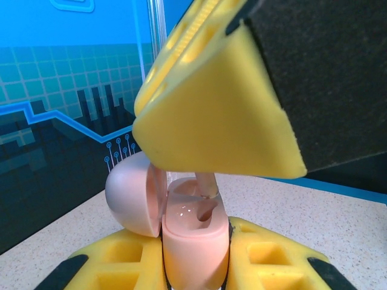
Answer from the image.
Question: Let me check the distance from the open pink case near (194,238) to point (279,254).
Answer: Roughly 2.5cm.

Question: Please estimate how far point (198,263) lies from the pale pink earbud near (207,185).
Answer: Roughly 2.5cm.

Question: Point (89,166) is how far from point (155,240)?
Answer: Just about 64.2cm.

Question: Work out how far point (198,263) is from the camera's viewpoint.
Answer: 6.4cm, roughly.

